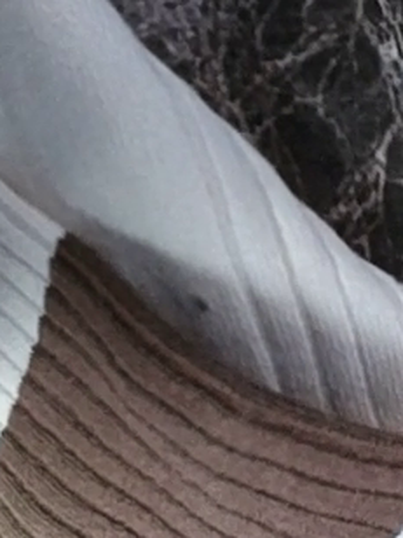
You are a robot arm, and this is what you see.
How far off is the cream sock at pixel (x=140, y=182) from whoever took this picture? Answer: Approximately 0.074m
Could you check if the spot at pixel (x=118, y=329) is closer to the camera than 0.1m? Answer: Yes
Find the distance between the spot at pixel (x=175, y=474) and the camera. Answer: Approximately 0.083m
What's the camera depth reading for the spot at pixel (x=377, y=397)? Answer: Approximately 0.077m
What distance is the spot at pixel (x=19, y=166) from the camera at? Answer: Approximately 0.078m
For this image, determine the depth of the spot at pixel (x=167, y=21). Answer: Approximately 0.084m
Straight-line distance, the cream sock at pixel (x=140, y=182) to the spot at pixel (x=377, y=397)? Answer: Approximately 0.042m
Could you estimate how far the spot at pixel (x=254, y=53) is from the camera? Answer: Approximately 0.083m
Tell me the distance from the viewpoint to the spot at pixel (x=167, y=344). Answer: Approximately 0.077m
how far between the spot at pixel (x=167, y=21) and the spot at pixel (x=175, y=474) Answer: Approximately 0.066m
